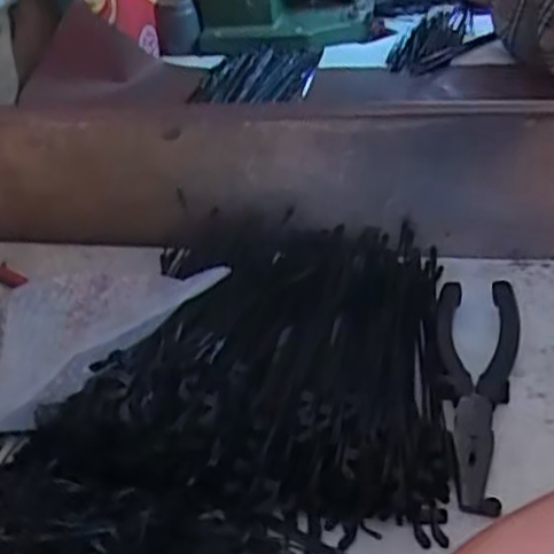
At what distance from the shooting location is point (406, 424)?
437 mm

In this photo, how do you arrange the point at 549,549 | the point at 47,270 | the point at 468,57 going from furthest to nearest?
the point at 468,57, the point at 47,270, the point at 549,549

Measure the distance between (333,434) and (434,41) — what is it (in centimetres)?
62.3

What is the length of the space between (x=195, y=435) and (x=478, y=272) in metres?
0.259

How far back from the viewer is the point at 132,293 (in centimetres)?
49.1

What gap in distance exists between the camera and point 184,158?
0.598 metres

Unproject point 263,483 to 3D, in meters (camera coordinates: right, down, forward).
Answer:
(-0.007, 0.109, 0.413)

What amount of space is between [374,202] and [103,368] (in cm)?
25.3

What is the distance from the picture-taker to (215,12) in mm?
1006

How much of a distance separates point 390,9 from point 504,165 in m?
0.579

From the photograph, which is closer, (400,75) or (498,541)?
(498,541)

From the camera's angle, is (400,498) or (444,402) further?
(444,402)

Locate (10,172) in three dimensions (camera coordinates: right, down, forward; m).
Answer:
(-0.213, -0.083, 0.644)

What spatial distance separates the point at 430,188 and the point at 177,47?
550mm

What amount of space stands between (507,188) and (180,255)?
244mm

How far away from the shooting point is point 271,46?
965 millimetres

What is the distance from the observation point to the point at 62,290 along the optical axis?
19.42 inches

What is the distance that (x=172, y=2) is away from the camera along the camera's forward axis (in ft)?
3.309

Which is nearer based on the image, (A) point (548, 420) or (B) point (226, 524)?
(B) point (226, 524)

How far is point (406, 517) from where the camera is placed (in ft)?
1.314

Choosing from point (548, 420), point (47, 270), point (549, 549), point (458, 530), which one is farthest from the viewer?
point (47, 270)

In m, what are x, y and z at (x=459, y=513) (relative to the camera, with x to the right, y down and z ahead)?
(0.094, 0.121, 0.401)

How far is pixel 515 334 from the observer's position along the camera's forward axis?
1.674 feet
